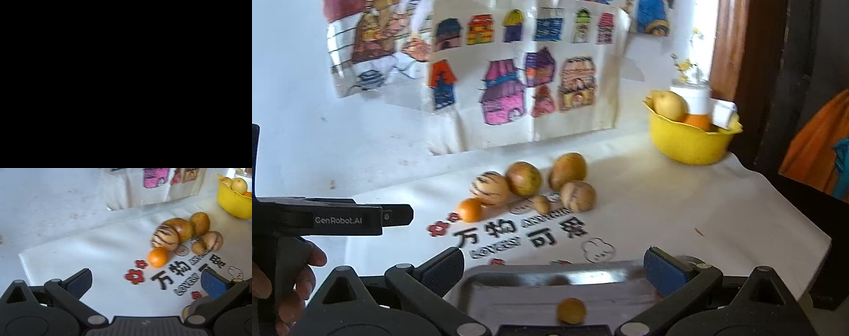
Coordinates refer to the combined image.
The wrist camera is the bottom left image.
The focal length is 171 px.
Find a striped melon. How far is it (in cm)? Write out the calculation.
Location: (164, 239)
Edge pixels: (151, 235), (179, 240)
Span in pixels = √((179 - 151)² + (240 - 235)²) = 28 px
Actual span ≈ 5.3 cm
Distance from the camera = focal length · actual span / span in pixels = 171 · 5.3 / 28 = 32.4 cm
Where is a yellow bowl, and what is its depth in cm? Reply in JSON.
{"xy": [239, 205], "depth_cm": 50.2}
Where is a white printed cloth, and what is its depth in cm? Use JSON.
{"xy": [248, 251], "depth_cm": 40.2}
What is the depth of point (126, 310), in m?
0.216
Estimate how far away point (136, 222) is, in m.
0.390
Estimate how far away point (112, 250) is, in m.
0.302
